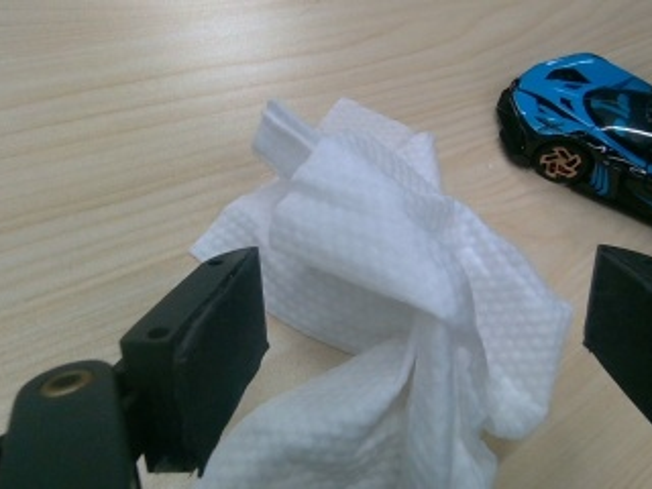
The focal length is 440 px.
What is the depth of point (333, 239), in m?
0.107
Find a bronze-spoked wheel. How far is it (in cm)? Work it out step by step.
Location: (561, 161)
Opposite edges: (532, 161), (591, 161)
Apparent span = 591 − 532 = 59 px
Real span ≈ 2.3 cm
Depth = focal length × real span / apparent span = 440 × 2.3 / 59 = 17.2 cm
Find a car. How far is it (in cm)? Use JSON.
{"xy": [604, 133], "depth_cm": 18.3}
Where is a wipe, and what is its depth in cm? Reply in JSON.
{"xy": [396, 280], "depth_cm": 10.2}
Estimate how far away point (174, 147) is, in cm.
16.2
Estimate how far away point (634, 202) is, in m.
0.186
